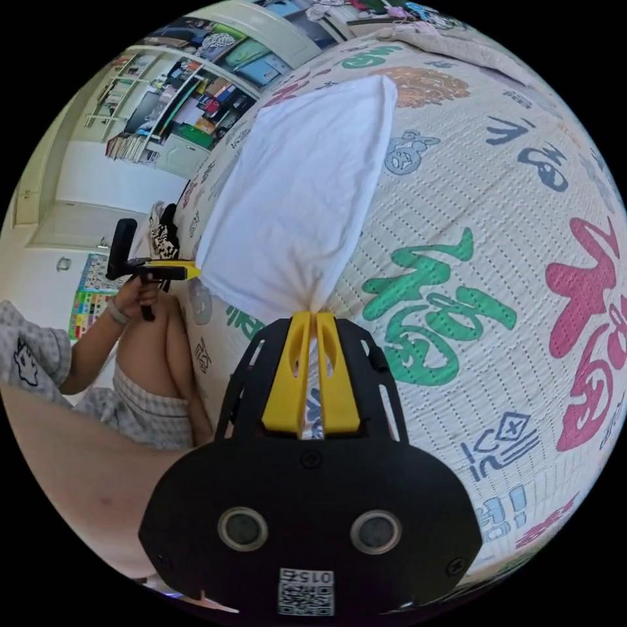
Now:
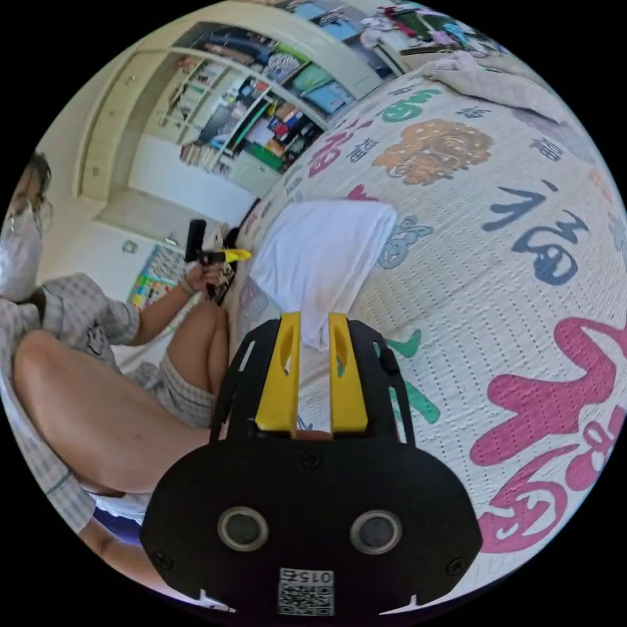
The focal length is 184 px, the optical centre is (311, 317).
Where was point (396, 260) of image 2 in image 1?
[410, 166]
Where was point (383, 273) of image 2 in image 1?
[399, 179]
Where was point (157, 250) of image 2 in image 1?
[91, 260]
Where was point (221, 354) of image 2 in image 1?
[181, 348]
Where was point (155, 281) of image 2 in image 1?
[94, 294]
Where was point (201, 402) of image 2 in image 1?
[174, 413]
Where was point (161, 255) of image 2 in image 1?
[96, 264]
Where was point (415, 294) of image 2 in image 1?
[447, 194]
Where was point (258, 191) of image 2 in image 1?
[189, 172]
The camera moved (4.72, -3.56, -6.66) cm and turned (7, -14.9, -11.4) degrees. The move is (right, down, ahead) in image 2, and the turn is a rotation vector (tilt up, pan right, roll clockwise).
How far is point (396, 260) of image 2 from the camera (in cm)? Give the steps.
Match in image 1: (410, 166)
Lens distortion: too large to triangulate
Depth: about 15.8 cm
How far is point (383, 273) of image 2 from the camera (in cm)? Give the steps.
Match in image 1: (399, 179)
Lens distortion: too large to triangulate
Depth: about 16.6 cm
